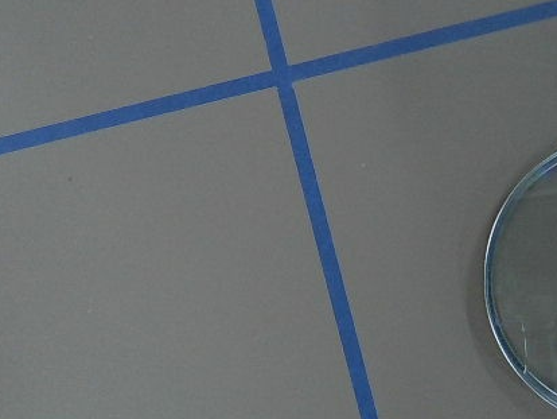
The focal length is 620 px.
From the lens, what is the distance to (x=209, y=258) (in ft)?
1.233

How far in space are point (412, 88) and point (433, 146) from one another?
38 mm

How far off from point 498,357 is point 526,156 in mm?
123

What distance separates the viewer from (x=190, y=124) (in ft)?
1.240

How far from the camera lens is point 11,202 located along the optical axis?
37.1cm

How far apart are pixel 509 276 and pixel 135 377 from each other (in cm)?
23.4

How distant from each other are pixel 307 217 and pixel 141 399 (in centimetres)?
14.8

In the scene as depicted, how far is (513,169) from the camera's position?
0.387 metres

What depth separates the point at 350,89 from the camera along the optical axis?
0.383m

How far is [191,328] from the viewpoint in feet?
1.227

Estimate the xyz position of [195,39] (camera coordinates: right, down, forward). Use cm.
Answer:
(-5.0, -10.3, 38.0)

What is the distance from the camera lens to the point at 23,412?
1.204 feet

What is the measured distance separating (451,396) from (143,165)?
0.233 m

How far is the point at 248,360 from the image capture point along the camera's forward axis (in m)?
0.375

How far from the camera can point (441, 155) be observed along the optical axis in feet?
1.263

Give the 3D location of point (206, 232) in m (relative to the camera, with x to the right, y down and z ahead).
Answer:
(-0.044, 0.014, 0.376)

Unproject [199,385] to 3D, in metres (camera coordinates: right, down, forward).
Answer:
(-0.047, 0.106, 0.373)

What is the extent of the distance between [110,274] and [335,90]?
17.6cm
